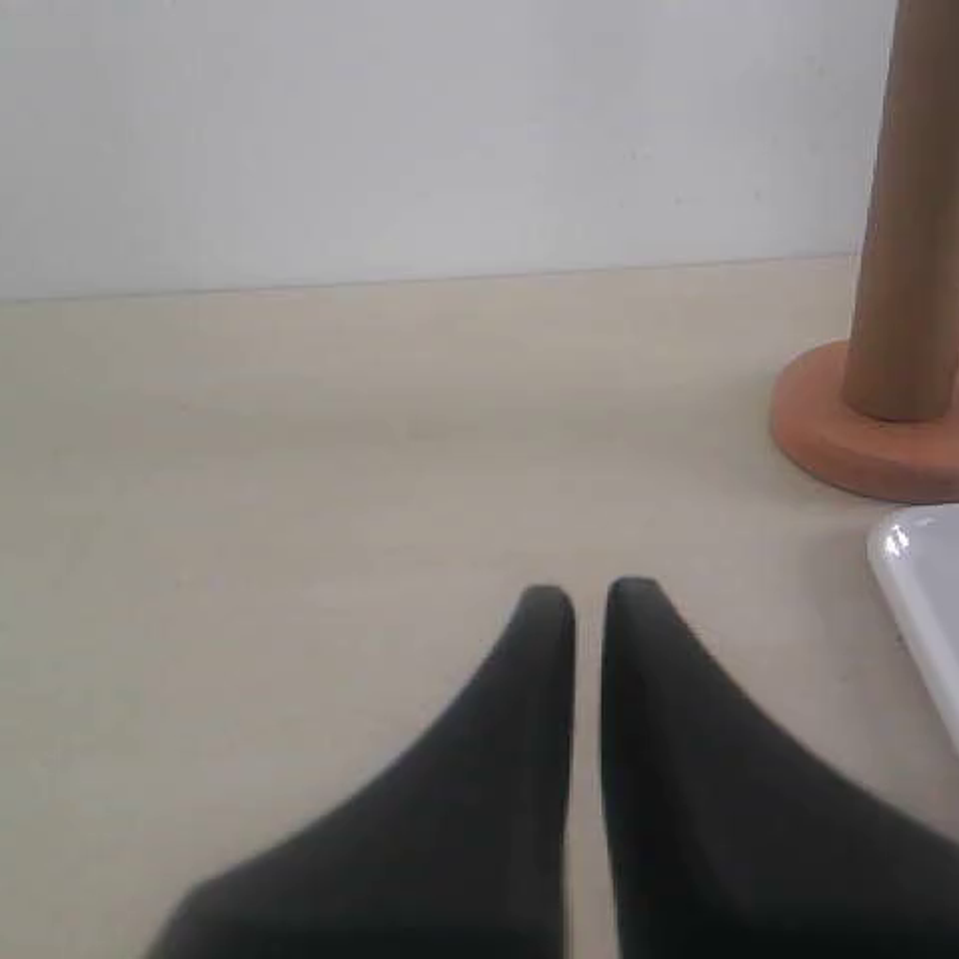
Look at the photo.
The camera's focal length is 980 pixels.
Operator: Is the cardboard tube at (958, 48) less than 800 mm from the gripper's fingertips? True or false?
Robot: True.
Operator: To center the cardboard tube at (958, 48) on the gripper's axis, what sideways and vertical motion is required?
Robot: 141 mm right, then 77 mm up.
